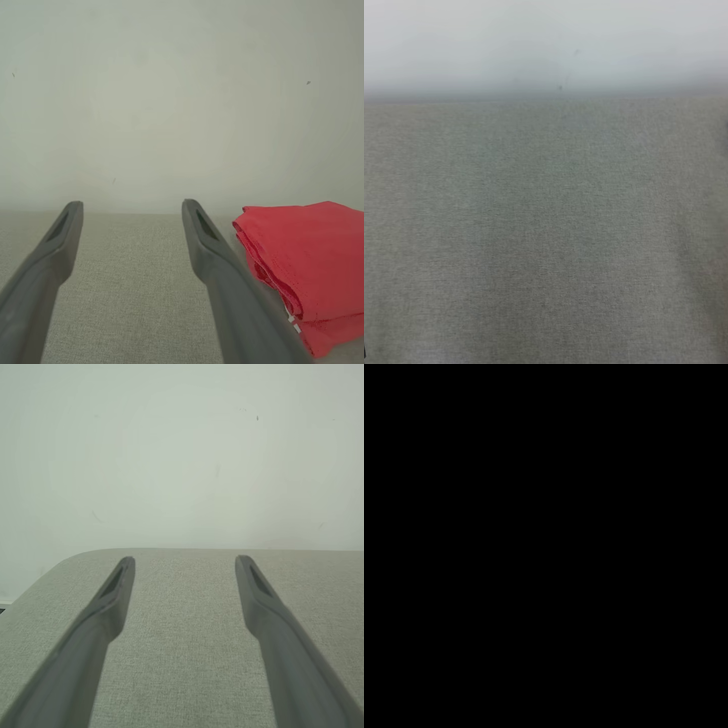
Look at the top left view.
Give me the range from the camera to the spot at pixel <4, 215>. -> around 42.9 centimetres
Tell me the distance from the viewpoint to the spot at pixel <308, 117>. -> around 51.5 centimetres
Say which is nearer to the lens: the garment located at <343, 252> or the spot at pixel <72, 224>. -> the spot at pixel <72, 224>
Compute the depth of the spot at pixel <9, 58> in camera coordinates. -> around 46.1 centimetres
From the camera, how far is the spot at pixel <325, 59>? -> around 47.7 centimetres
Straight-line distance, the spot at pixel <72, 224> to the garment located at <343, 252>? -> around 28.1 centimetres
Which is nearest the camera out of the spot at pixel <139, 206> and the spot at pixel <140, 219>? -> the spot at pixel <140, 219>
